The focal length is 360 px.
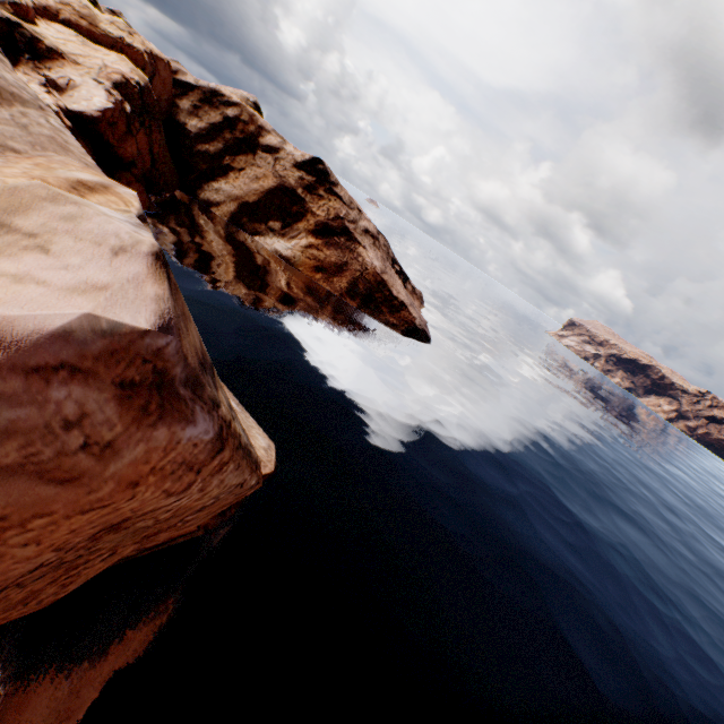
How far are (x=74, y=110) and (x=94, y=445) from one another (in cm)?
2824

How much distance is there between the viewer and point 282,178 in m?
36.0

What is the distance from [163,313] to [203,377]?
45.9 inches

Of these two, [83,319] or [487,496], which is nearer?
[83,319]

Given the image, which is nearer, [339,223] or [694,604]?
[694,604]

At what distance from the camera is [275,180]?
3603cm

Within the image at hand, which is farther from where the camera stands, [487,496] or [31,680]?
[487,496]

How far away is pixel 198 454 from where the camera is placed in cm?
519

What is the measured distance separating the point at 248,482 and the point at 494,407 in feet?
102

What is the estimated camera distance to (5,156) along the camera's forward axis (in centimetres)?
703

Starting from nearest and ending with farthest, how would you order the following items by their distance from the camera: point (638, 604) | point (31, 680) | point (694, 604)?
point (31, 680), point (638, 604), point (694, 604)

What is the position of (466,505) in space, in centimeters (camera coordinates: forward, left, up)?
(1867, -540, -738)

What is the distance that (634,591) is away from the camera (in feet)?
67.9

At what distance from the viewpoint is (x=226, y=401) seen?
670 centimetres

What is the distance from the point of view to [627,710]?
13461 mm

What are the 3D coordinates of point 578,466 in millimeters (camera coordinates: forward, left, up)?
(33406, -19992, -9656)

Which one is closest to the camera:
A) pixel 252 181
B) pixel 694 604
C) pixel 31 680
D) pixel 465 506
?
pixel 31 680

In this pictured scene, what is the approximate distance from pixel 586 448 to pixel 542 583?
28.3m

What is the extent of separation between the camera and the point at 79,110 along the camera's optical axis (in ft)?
72.0

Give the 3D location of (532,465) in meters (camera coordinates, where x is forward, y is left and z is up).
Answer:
(27.66, -13.01, -7.91)

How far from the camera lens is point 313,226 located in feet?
119

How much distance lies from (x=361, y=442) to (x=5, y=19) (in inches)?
1208

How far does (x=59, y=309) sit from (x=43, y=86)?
28.2m
